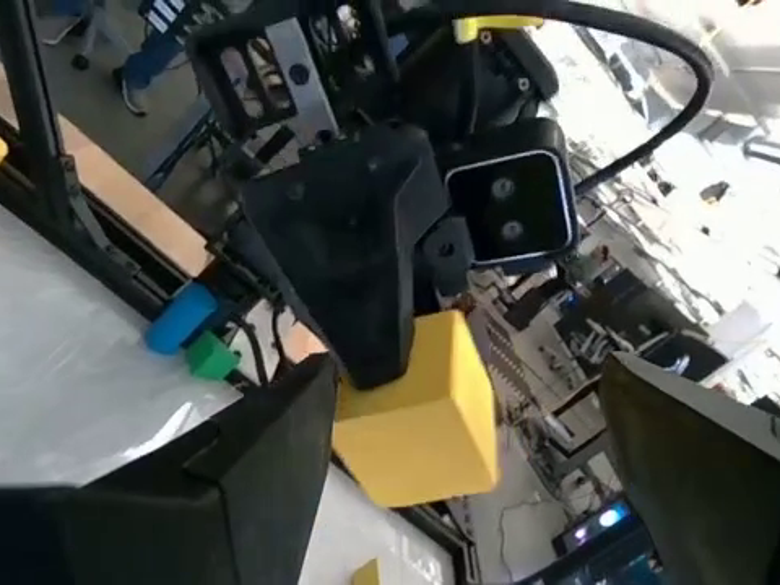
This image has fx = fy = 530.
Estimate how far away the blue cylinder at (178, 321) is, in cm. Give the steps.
Real size ≈ 6.9 cm
Edge pixels: (152, 350), (208, 289)
Apparent size = √((208 - 152)² + (350 - 289)²) = 83 px
Depth = focal length × real size / apparent size = 530 × 6.9 / 83 = 44.1 cm
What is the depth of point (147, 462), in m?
0.063
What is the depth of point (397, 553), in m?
0.513
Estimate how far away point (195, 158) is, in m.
2.577
